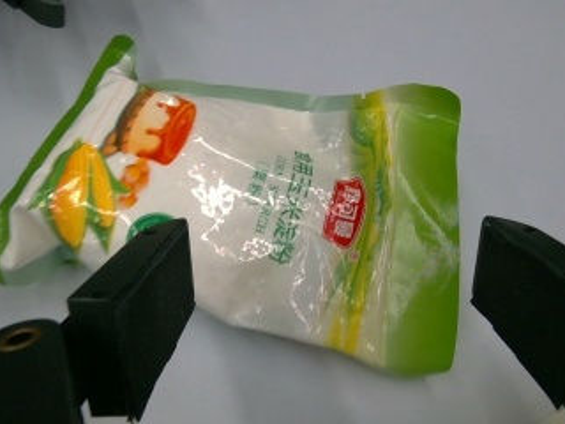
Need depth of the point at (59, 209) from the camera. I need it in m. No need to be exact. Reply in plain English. Looks like 0.17 m.
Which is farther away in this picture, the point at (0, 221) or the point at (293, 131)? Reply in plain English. The point at (293, 131), by depth.
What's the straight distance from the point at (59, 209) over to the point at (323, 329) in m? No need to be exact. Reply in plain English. About 0.13 m apart.
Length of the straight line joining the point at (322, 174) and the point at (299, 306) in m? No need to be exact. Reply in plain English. approx 0.07 m
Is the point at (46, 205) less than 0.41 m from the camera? Yes.
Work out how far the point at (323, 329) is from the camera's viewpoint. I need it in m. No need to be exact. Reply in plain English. Somewhere near 0.18 m.
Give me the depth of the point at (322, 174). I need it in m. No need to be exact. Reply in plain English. Maybe 0.20 m.
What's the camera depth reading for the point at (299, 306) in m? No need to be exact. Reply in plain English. I'd estimate 0.18 m.
